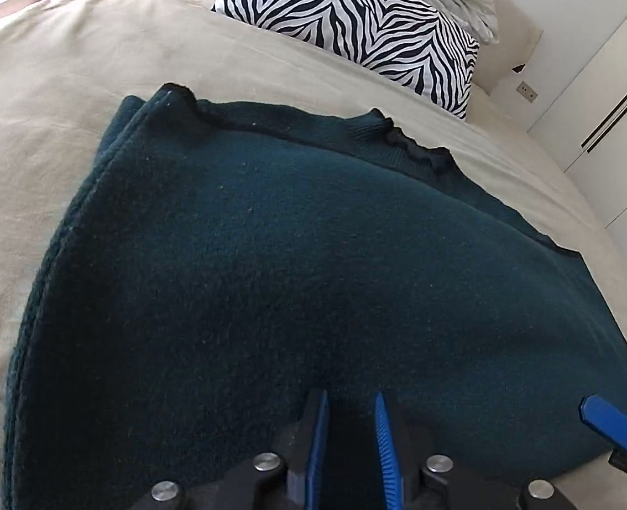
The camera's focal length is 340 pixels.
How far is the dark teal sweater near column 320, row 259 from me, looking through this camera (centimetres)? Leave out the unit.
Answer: 15.0
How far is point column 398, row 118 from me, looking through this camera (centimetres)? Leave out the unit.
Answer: 41.2
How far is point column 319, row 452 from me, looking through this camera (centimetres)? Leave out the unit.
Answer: 8.0
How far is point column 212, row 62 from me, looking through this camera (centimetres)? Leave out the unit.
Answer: 30.0
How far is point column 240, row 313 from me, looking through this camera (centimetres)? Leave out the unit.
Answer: 12.0
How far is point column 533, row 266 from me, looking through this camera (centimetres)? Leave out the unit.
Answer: 24.8
